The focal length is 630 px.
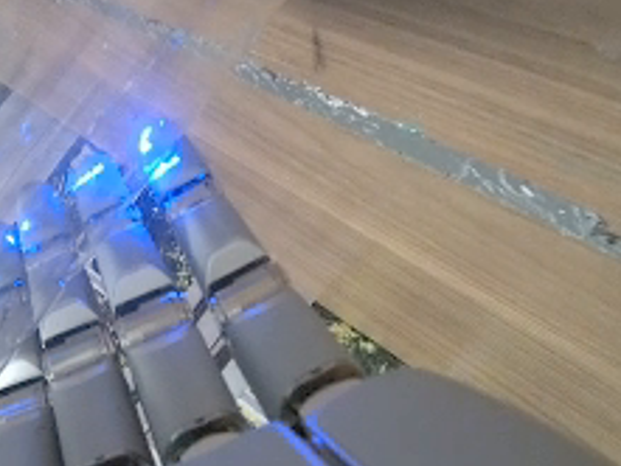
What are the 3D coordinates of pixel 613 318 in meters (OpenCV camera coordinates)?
(0.107, 0.032, 0.288)

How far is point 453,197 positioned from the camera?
29.1cm

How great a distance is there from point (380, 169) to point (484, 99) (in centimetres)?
8.0

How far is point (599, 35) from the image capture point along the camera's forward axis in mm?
193

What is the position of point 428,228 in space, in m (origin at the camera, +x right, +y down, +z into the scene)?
(0.048, 0.000, 0.325)

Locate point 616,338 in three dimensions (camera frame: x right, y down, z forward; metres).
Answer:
(0.112, 0.041, 0.298)

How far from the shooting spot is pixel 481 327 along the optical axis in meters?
0.371

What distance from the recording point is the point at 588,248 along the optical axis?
0.863 ft

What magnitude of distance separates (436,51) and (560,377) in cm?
19.0

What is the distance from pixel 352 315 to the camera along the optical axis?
0.507 metres

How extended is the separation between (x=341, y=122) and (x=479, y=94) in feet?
0.246

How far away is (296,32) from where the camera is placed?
267 mm

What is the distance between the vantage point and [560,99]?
8.56 inches

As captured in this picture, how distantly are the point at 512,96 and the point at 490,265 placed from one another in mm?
101

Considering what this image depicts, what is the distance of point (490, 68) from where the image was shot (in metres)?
0.223

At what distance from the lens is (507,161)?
25.3cm
